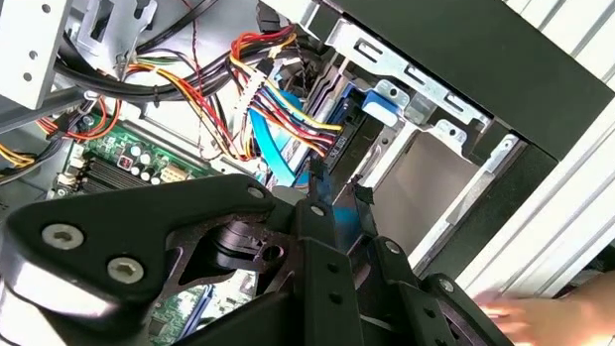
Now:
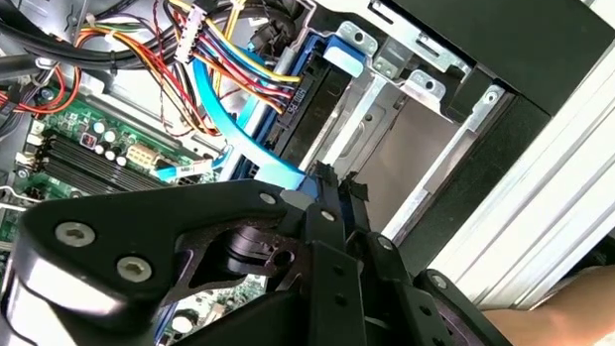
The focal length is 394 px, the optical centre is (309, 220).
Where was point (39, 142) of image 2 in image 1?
[81, 164]
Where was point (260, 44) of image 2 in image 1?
[288, 76]
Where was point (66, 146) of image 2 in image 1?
[104, 167]
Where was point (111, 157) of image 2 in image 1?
[146, 177]
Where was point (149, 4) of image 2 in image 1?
[185, 39]
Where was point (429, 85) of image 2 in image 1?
[452, 132]
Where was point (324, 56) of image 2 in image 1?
[363, 108]
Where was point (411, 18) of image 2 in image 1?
[440, 81]
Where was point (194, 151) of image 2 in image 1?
[222, 171]
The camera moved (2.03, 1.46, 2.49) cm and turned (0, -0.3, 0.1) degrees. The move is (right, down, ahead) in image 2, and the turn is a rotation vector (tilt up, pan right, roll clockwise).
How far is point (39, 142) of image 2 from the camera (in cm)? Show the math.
Match in image 1: (81, 164)
Lens distortion: small
With the camera's turn undone = (81, 164) rotated by (0, 0.3, -0.1) degrees = (84, 165)
Disparity in x = 84 - 39 = 45 px
Pixels from centre = 84 - 309 = -225 px
Depth = (focal length × move right - pixels from centre × move ahead) / disparity = (394 × 2.03 - (-225) × 2.49) / 45 = (799.82 - (-560.25)) / 45 = 1360.07 / 45 = 30.2 cm
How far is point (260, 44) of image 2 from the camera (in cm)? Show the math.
Match in image 1: (288, 76)
Lens distortion: small
With the camera's turn undone = (288, 76) rotated by (0, 0.3, -0.1) degrees = (290, 76)
Disparity in y = 76 - 44 = 32 px
Pixels from centre = 76 - 220 = -144 px
Depth = (focal length × move down - pixels from centre × move ahead) / disparity = (394 × 1.46 - (-144) × 2.49) / 32 = (575.24 - (-358.56)) / 32 = 933.8 / 32 = 29.2 cm
